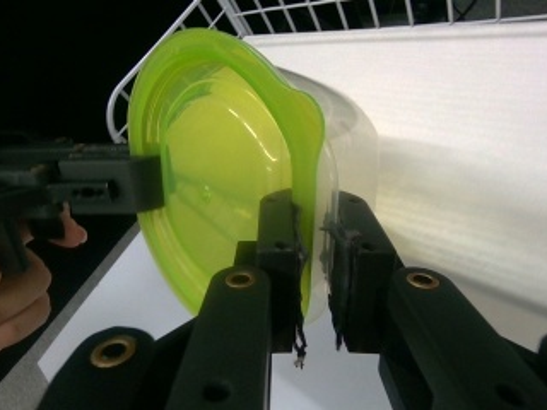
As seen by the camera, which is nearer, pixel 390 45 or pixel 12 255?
pixel 12 255

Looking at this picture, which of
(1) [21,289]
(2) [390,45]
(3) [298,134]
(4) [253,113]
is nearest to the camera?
(3) [298,134]

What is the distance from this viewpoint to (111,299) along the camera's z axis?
0.527 m

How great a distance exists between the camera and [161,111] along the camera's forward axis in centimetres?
16.6

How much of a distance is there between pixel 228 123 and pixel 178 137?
3.5cm

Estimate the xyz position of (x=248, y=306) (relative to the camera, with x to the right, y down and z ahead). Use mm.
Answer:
(-4, 17, 63)

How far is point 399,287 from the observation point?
0.068m

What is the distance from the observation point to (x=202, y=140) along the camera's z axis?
15.6 centimetres

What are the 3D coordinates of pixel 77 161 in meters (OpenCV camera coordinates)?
(-0.082, -0.018, 0.155)

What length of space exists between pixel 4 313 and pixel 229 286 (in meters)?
0.176

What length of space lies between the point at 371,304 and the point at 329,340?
298 millimetres

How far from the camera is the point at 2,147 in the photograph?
0.178 meters

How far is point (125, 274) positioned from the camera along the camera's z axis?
544 mm

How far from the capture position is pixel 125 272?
54.6cm

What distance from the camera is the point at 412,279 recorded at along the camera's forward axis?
2.82 inches

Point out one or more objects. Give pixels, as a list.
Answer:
- white liner (510,128)

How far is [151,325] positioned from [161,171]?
0.354 metres

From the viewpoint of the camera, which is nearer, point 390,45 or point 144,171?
point 144,171
